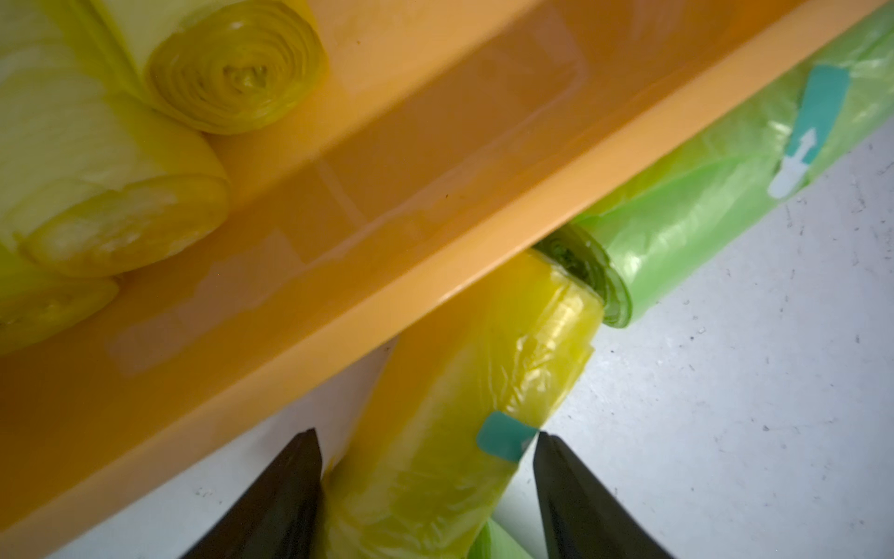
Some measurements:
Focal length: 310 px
In a mirror-image copy of the picture, is the yellow roll near (498,352) farther left than the green roll near (634,245)?
(A) yes (B) no

B

If I tell you to grab whichever is farther right in the image, which do you take, the green roll near (634,245) or the yellow roll near (498,352)?
(A) the green roll (B) the yellow roll

A

